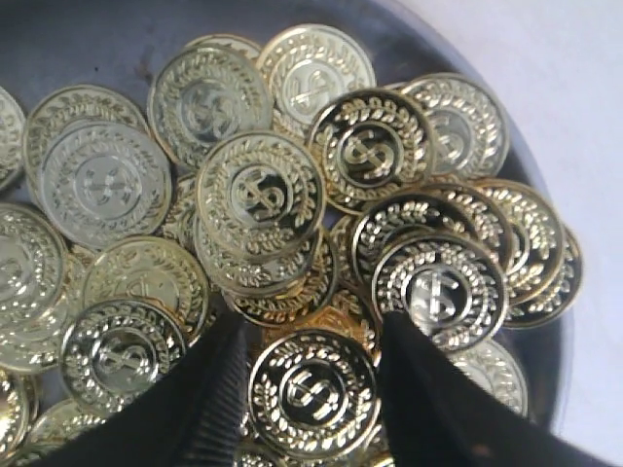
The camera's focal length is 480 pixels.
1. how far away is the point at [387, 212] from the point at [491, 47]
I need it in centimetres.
5.9
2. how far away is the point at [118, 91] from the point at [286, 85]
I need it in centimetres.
4.6
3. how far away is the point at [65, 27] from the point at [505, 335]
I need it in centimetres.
14.5
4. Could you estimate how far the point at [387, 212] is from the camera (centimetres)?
12.8
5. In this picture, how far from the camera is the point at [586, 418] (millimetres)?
141
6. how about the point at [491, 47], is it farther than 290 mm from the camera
no
